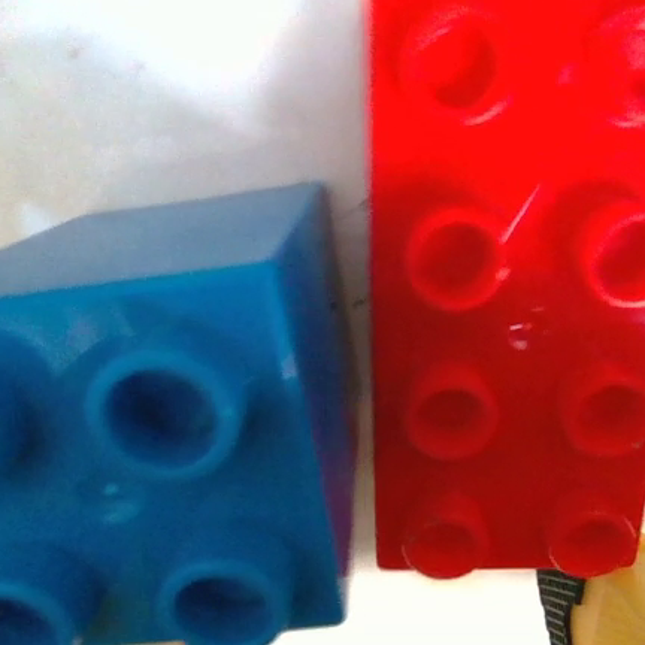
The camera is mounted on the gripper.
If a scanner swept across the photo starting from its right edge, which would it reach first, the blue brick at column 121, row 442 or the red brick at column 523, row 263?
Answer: the red brick
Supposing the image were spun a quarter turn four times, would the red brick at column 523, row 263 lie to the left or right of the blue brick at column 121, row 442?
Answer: right
